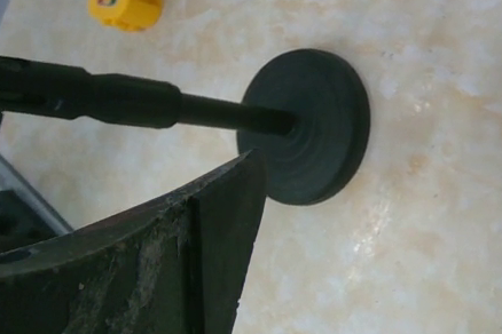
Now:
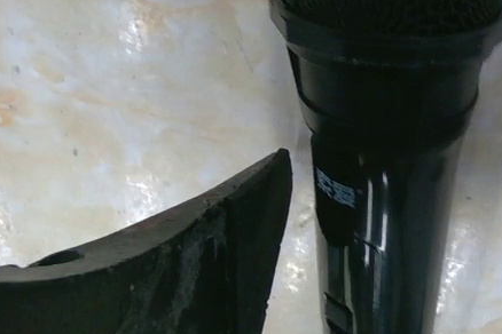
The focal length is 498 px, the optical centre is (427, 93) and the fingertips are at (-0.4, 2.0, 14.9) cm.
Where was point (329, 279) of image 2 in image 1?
out of view
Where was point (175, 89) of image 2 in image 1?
[501, 170]
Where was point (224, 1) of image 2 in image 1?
out of view
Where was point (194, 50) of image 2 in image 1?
out of view
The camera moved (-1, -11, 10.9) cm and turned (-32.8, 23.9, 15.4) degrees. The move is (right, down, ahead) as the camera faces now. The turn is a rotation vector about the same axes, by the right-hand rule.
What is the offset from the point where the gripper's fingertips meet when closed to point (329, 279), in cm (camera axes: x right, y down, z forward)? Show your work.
Same point in image 1: out of view, so can't triangulate
Depth ≈ 13.2 cm
Right of the camera = (x - centre x) * depth / focal length = (329 - 427) * 13.2 / 498 = -2.6 cm
Down from the camera = (y - centre y) * depth / focal length = (279 - 93) * 13.2 / 498 = 4.9 cm
From the fingertips = (right, down, depth) - fingertips = (-2.6, 4.9, 13.2) - (-0.4, 2.0, 14.9) = (-2.2, 2.9, -1.7) cm
Between the fingers? maybe
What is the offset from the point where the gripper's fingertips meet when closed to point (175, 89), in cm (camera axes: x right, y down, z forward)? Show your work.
Same point in image 1: (501, 170)
Lens distortion: small
Corrected for the turn = (501, 170) rotated by (32.8, -23.9, -15.4) degrees = (260, -126)
Parallax in y = -126 - 89 = -215 px
Pixels from centre = -126 - 93 = -219 px
Depth = (focal length * move down - pixels from centre * move ahead) / parallax = (498 * (-11) - (-219) * 10.9) / (-215) = (-5478 - (-2387.1)) / (-215) = -3090.9 / (-215) = 14.4 cm
Right of the camera = (x - centre x) * depth / focal length = (175 - 427) * 14.4 / 498 = -7.3 cm
Down from the camera = (y - centre y) * depth / focal length = (89 - 93) * 14.4 / 498 = -0.1 cm
From the fingertips = (right, down, depth) - fingertips = (-7.3, -0.1, 14.4) - (-0.4, 2.0, 14.9) = (-6.9, -2.1, -0.5) cm
Between the fingers? no
